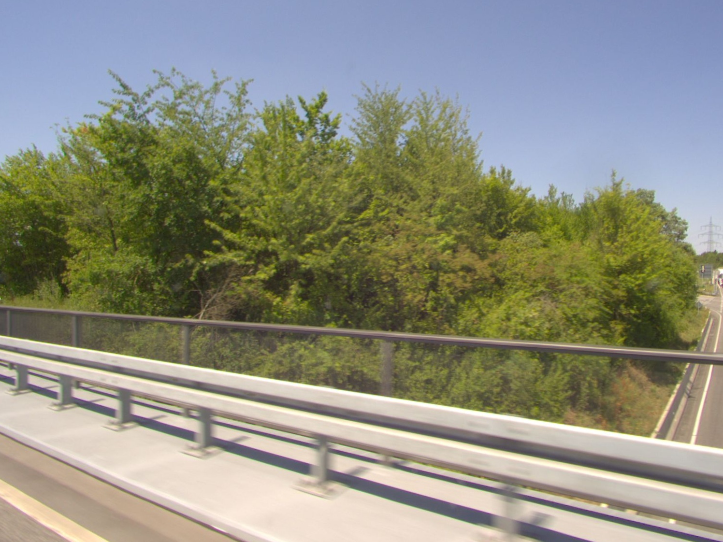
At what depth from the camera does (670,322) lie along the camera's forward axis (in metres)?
31.8

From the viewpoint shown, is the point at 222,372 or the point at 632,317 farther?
the point at 632,317

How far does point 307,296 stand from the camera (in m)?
20.7

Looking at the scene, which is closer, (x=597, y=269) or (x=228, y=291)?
(x=228, y=291)

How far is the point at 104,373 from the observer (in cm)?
486

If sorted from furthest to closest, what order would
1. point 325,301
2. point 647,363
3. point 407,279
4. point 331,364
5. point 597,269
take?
point 647,363, point 597,269, point 325,301, point 407,279, point 331,364

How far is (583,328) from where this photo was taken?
21.2 metres

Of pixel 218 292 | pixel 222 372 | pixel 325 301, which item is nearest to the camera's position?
pixel 222 372

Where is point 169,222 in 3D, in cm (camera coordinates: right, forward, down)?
(-630, 1622, -152)

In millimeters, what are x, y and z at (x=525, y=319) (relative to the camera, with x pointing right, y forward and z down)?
(6966, 19669, 1988)

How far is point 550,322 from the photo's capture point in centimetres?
2151

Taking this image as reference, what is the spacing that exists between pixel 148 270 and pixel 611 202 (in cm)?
2417

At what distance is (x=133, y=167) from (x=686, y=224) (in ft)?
230

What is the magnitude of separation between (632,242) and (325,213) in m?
18.0

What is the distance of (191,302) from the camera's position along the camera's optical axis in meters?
17.9

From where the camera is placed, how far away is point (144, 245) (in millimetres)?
18755

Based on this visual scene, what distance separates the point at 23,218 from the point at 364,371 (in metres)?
21.1

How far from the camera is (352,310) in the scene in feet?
62.3

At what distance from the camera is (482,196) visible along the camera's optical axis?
1094 inches

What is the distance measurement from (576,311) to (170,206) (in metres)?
17.5

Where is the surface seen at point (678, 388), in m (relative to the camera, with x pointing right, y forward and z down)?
(18.06, 25.75, 6.42)

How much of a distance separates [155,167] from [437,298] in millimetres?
11435
